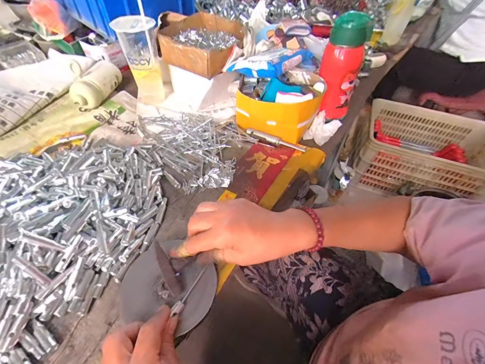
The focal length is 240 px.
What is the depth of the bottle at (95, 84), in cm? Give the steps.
Edge pixels: (75, 103), (113, 64)
Real size across the view ≈ 13.8 cm
Size in pixels = √((113 − 75)² + (103 − 64)²) = 54 px
Distance from the camera = focal length × real size ÷ size in pixels = 240 × 13.8 ÷ 54 = 61.3 cm
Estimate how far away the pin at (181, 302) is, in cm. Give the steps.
Edge pixels: (207, 267), (170, 314)
Real size across the view ≈ 7.9 cm
Size in pixels = √((207 − 170)² + (314 − 267)²) = 60 px
Distance from the camera = focal length × real size ÷ size in pixels = 240 × 7.9 ÷ 60 = 31.6 cm
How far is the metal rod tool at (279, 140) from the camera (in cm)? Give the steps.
Edge pixels: (245, 130), (305, 151)
Real size across the view ≈ 13.6 cm
Size in pixels = √((305 − 245)² + (151 − 130)²) = 64 px
Distance from the camera = focal length × real size ÷ size in pixels = 240 × 13.6 ÷ 64 = 51.0 cm
